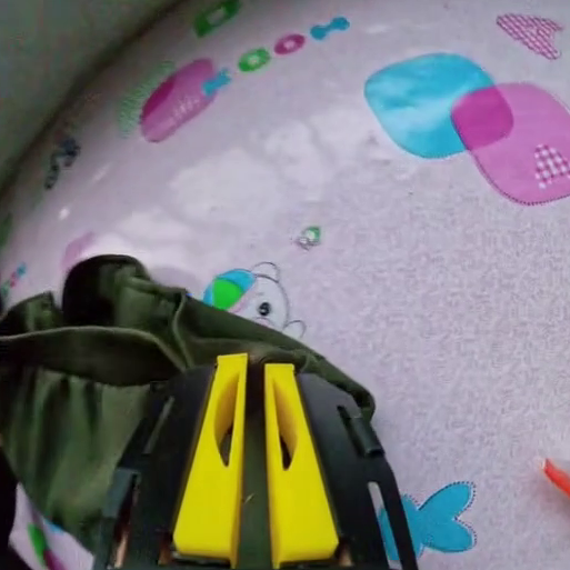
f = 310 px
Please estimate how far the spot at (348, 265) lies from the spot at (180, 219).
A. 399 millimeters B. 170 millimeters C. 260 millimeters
B. 170 millimeters
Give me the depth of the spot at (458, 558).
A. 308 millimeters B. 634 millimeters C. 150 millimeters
C. 150 millimeters
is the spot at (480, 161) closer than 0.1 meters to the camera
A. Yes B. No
B. No
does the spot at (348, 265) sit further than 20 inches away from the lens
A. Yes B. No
B. No
